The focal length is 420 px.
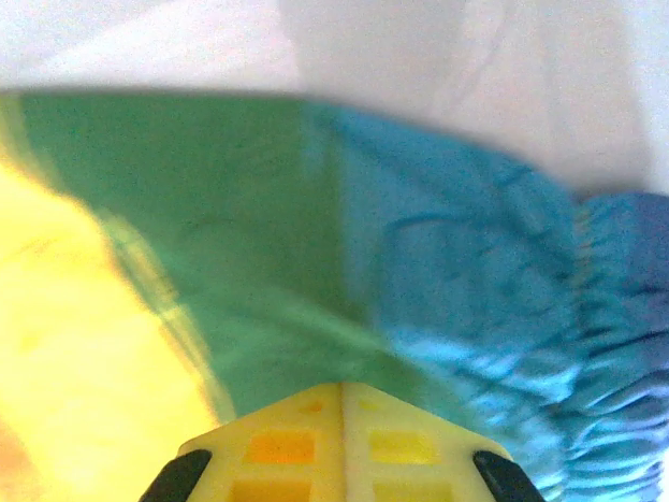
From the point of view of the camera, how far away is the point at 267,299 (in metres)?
0.090

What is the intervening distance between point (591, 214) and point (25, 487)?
172 mm

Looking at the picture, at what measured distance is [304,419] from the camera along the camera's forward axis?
0.242 feet

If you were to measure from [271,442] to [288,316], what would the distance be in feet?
0.090

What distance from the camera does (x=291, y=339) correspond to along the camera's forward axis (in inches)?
3.77

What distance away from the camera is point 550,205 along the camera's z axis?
83 millimetres

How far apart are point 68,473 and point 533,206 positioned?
0.147m

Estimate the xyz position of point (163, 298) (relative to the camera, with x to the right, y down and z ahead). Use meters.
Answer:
(-0.038, 0.011, 0.094)

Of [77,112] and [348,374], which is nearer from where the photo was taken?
[77,112]

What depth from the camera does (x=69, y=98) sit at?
7.6 cm

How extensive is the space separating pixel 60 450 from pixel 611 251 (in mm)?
150

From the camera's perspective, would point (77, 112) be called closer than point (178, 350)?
Yes

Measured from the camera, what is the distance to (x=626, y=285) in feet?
0.280

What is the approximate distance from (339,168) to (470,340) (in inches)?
1.71

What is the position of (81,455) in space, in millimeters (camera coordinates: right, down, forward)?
(-73, 59, 121)

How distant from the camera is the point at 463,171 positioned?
80 mm

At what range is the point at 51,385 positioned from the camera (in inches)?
4.16

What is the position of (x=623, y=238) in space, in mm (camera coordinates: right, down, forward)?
(58, -3, 84)

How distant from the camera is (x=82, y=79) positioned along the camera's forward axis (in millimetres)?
74

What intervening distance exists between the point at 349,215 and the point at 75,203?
55 mm
